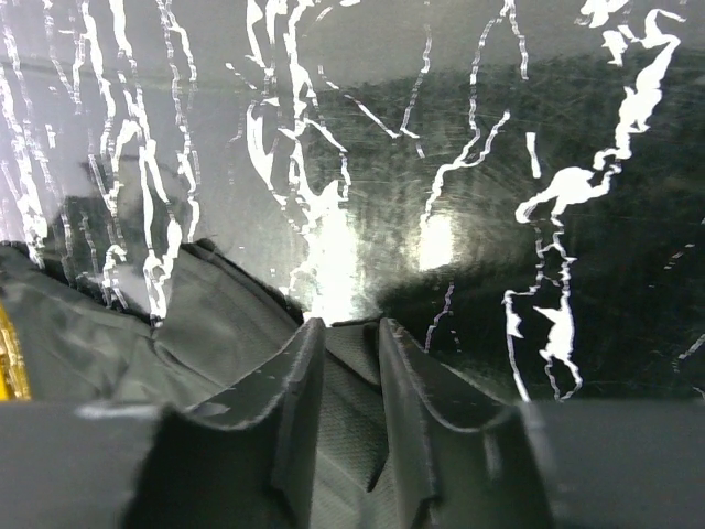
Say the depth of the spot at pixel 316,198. 6 in
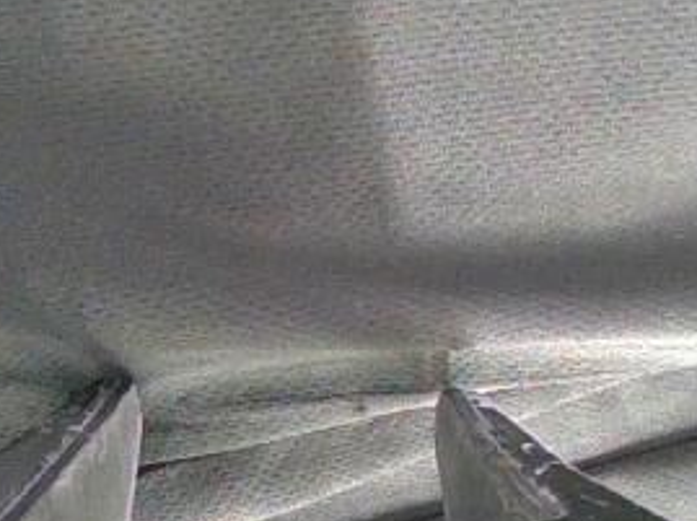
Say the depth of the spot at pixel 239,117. 5 in
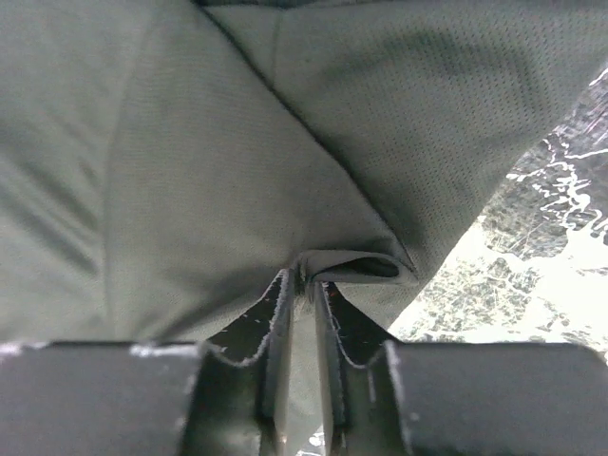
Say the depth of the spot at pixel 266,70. 5 in
